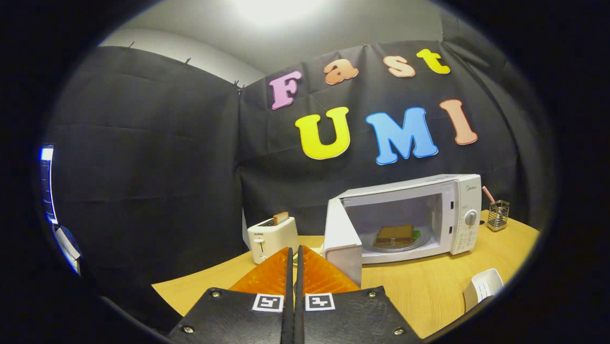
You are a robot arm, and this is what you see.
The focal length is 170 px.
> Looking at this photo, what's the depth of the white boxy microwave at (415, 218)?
0.514 metres
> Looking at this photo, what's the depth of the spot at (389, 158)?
0.773 metres
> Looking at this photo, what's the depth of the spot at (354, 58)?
0.889 metres
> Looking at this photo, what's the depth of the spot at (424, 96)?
0.695 metres
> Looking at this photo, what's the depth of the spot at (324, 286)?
0.079 metres
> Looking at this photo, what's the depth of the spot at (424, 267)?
0.305 metres
